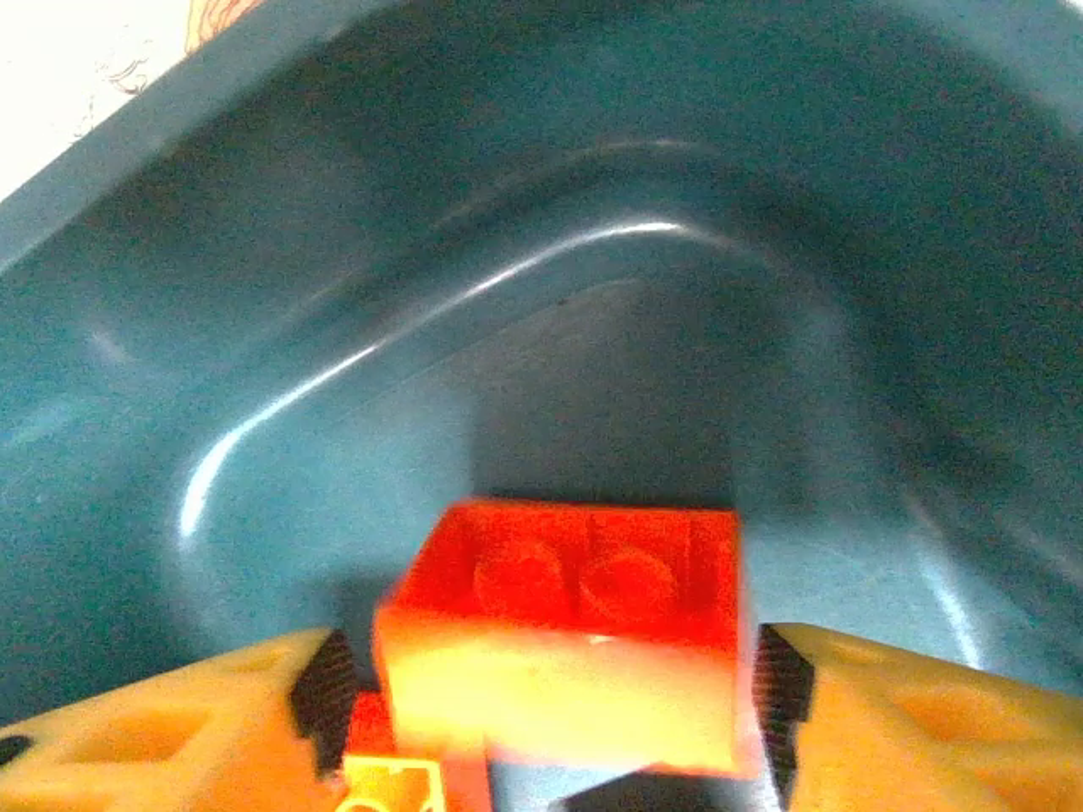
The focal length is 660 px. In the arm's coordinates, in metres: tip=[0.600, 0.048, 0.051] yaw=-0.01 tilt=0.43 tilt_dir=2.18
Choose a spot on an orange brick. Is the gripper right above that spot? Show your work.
Orange brick: at (567, 609)
Going straight down, the gripper lands at: (554, 657)
Gap right in the picture ~ 0.002 m
Gap up in the picture ~ 0.007 m
Picture right, in the arm's axes = (cos(yaw), sin(yaw)) = (cos(-0.01), sin(-0.01)) = (1.000, -0.010)
Picture up, in the arm's axes = (-sin(yaw), cos(yaw)) = (0.010, 1.000)
Move = gap right * picture right + gap up * picture up = 0.002 * (1.000, -0.010) + 0.007 * (0.010, 1.000) = (0.002, 0.007) m
New position = tip + move = (0.600, 0.048) + (0.002, 0.007) = (0.602, 0.055) m
Length of the move = sqrt(0.002**2 + 0.007**2) = 0.007 m
Lined up (within 0.02 m)? 0.007 < 0.02, so yes
